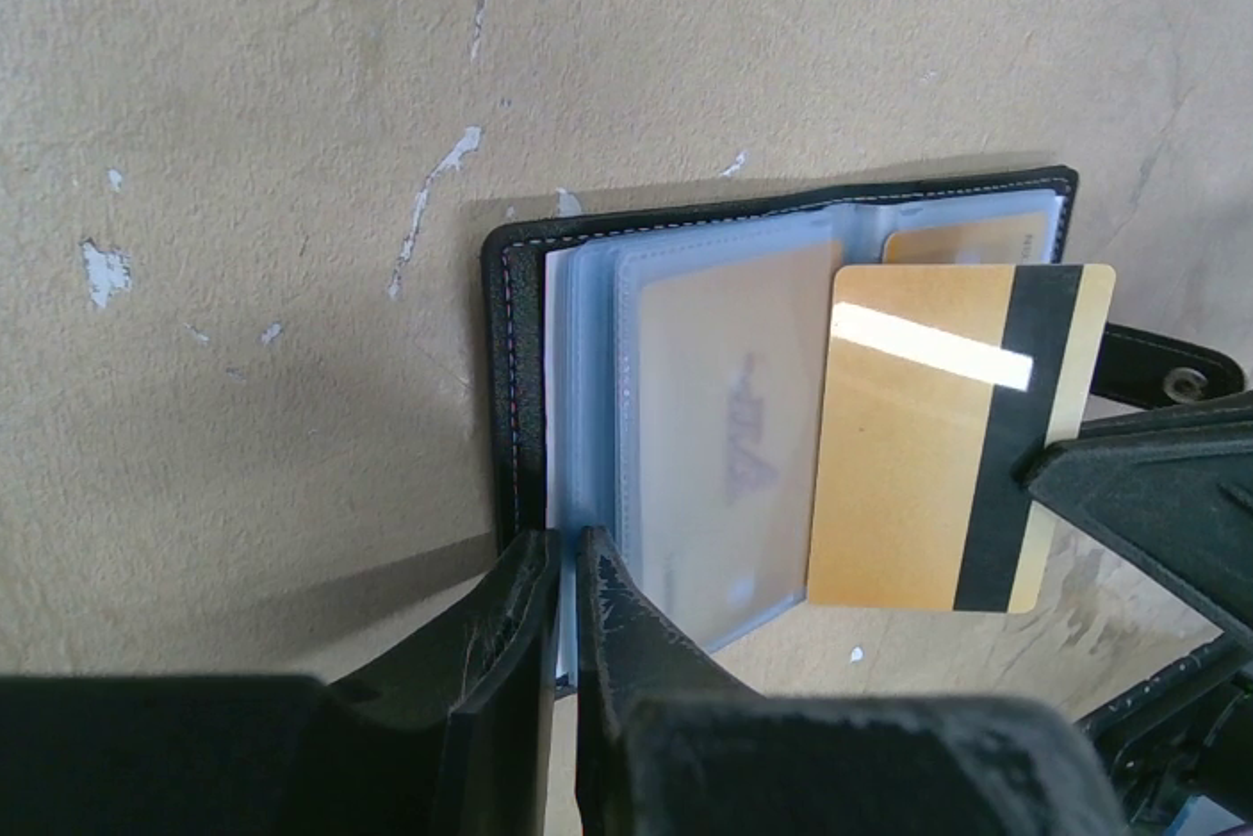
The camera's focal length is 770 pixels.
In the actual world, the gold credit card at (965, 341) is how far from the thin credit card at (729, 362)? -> Roughly 5.2 cm in a straight line.
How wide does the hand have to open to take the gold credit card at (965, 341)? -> Just about 4.8 cm.
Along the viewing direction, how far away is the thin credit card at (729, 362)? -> The depth is 14.9 cm.
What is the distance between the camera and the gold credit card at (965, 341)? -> Roughly 15.9 cm from the viewpoint.
